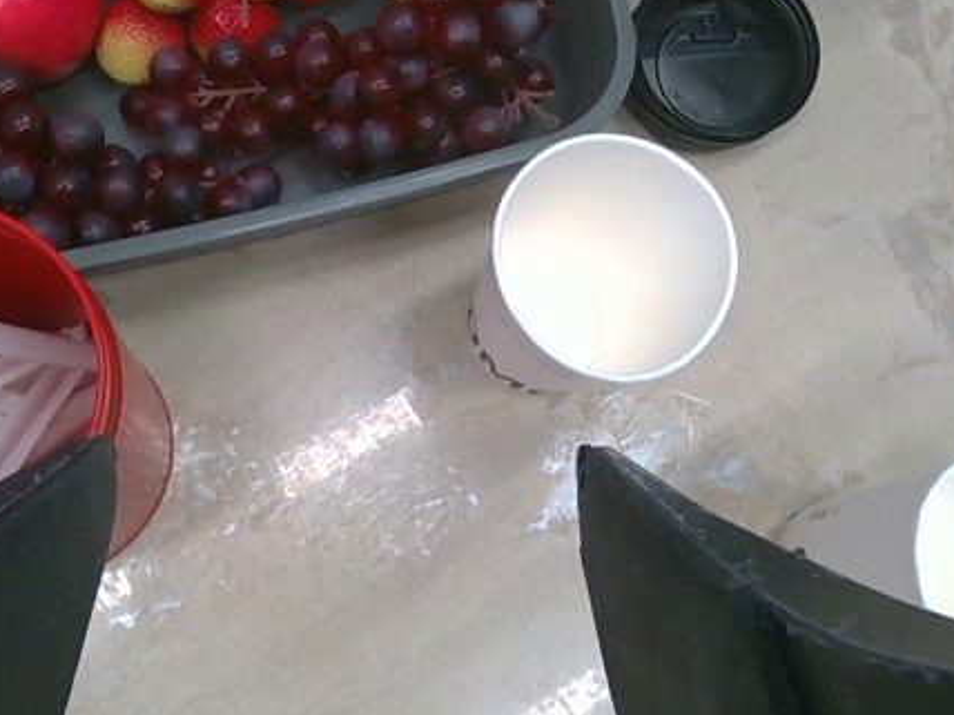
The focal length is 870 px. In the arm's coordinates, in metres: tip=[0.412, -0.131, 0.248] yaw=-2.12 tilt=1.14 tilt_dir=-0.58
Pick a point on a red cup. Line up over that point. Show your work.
Red cup: at (121, 402)
Where the gripper would land: (322, 533)
Gap right in the picture ≈ -0.059 m
Gap up in the picture ≈ 0.028 m
Picture right, in the arm's axes = (cos(yaw), sin(yaw)) = (cos(-2.12), sin(-2.12)) = (-0.522, -0.853)
Picture up, in the arm's axes = (-sin(yaw), cos(yaw)) = (0.853, -0.522)
Move = gap right × picture right + gap up × picture up = -0.059 × (-0.522, -0.853) + 0.028 × (0.853, -0.522) = (0.055, 0.036) m
Target = tip + move = (0.412, -0.131) + (0.055, 0.036) = (0.467, -0.095) m
Distance to move = √(0.055² + 0.036²) = 0.066 m
Lined up before the move (within 0.02 m)? 0.066 ≥ 0.02, so no
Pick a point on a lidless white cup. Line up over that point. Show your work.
Lidless white cup: at (611, 252)
Where the gripper would land: (322, 533)
Gap right in the picture ≈ 0.119 m
Gap up in the picture ≈ 0.114 m
Picture right, in the arm's axes = (cos(yaw), sin(yaw)) = (cos(-2.12), sin(-2.12)) = (-0.522, -0.853)
Picture up, in the arm's axes = (-sin(yaw), cos(yaw)) = (0.853, -0.522)
Move = gap right × picture right + gap up × picture up = 0.119 × (-0.522, -0.853) + 0.114 × (0.853, -0.522) = (0.035, -0.161) m
Target = tip + move = (0.412, -0.131) + (0.035, -0.161) = (0.447, -0.292) m
Distance to move = √(0.035² + (-0.161)²) = 0.165 m
Lined up before the move (within 0.02 m)? 0.165 ≥ 0.02, so no
